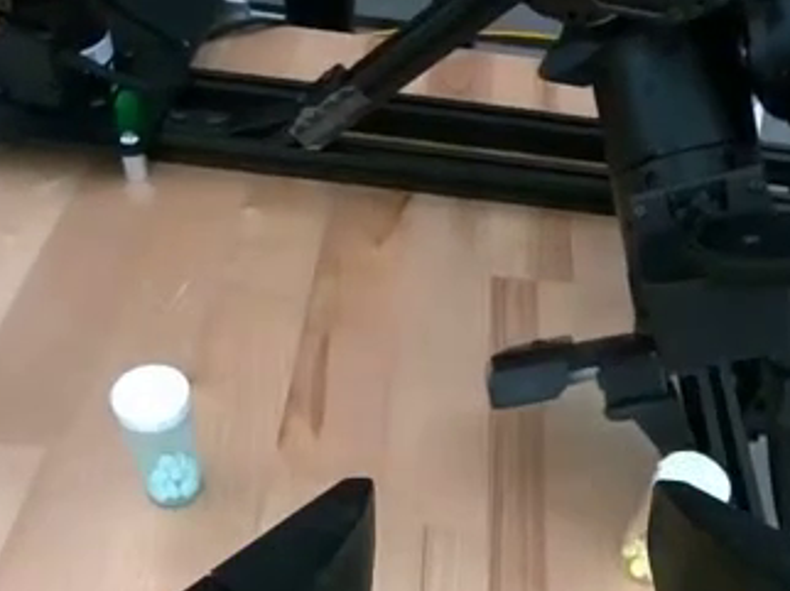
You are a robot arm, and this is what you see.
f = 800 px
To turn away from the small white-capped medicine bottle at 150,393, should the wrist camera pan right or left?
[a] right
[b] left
[a]
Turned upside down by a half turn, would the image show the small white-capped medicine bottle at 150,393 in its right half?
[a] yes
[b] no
[a]
